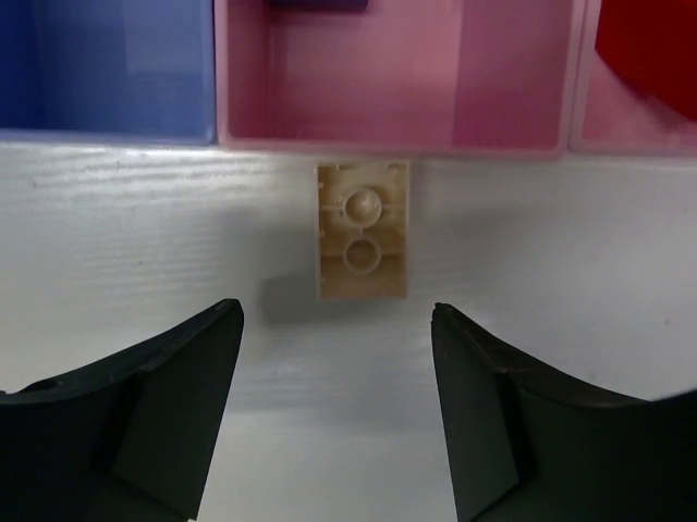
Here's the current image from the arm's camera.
The longest visible dimension of the pale tan lego at <364, 196> is 2 inches.
